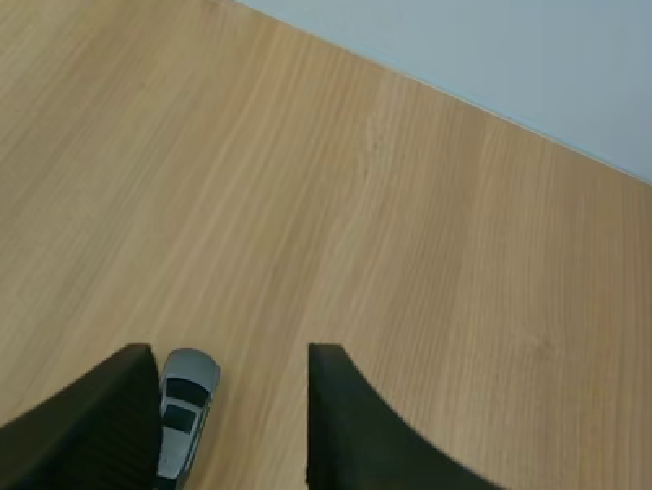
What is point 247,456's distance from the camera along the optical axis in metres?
0.30

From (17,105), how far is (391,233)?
0.753ft

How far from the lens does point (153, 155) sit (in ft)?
1.18

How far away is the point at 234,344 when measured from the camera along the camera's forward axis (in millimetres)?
326

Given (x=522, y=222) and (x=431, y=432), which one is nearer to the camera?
(x=431, y=432)

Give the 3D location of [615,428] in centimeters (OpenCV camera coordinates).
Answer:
(16.5, 10.4, 37.2)

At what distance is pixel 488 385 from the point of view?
1.180 feet

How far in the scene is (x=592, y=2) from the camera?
363 millimetres

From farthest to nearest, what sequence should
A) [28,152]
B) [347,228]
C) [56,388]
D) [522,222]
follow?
[522,222] → [347,228] → [28,152] → [56,388]

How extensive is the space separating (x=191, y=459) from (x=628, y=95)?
348 mm

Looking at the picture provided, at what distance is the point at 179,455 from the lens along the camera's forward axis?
274mm

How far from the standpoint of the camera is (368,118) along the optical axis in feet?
1.38

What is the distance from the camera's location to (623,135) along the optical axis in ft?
1.46

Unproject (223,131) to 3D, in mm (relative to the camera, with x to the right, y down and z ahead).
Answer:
(-63, -70, 381)

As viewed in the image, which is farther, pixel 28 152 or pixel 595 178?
pixel 595 178

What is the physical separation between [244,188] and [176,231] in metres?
0.05

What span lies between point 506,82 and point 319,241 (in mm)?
183

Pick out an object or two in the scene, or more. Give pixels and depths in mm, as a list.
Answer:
- car (181, 420): 279 mm
